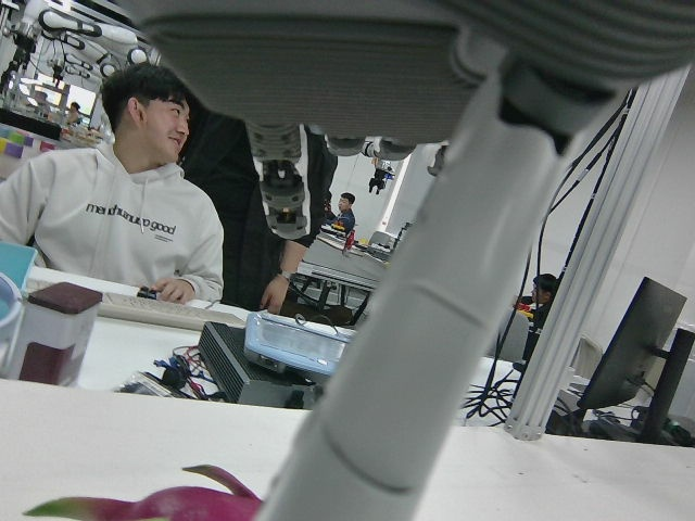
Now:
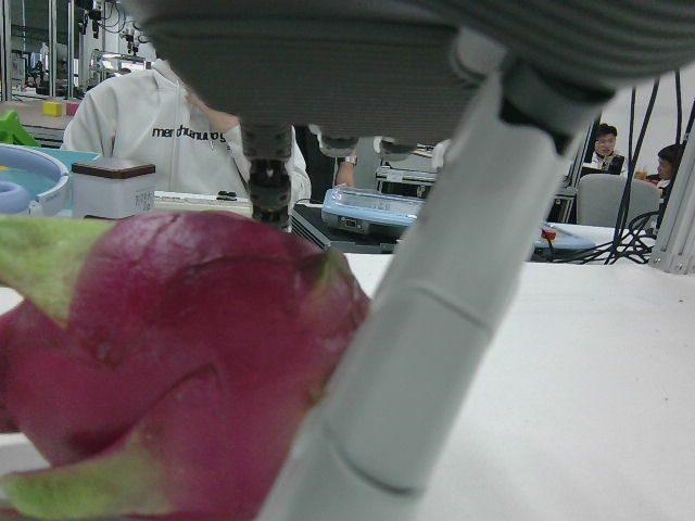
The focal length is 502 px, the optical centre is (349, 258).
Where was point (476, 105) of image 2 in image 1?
on the gripper
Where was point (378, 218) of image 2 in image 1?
[294, 362]
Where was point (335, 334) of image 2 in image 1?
out of view
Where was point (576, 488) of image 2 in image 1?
out of view
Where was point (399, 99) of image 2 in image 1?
on the gripper
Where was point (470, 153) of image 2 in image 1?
on the gripper
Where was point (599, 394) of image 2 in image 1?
out of view
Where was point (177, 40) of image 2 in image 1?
on the gripper
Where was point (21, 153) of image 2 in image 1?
out of view
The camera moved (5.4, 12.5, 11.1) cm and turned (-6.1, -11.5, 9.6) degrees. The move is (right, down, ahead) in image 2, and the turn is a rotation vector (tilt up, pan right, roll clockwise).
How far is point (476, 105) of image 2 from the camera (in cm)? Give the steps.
Same point in image 1: it moves with the camera, so can't triangulate
Depth ≈ 7.1 cm
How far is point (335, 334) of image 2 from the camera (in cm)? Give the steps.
Same point in image 1: out of view, so can't triangulate
Depth ≈ 12.1 cm
